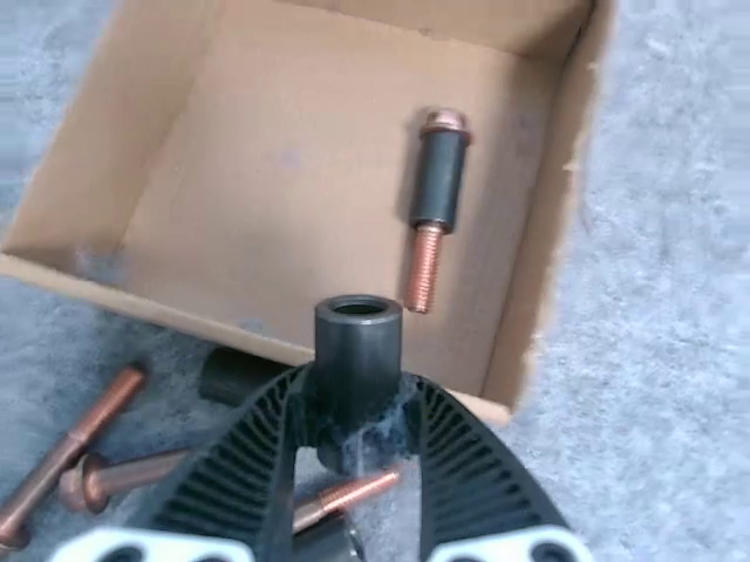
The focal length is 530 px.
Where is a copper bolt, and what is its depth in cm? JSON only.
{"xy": [40, 480], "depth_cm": 18.0}
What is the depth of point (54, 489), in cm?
18.7
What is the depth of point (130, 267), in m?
0.204
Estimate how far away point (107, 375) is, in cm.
19.6
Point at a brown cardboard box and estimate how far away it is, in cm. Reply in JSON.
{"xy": [219, 187], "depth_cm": 21.1}
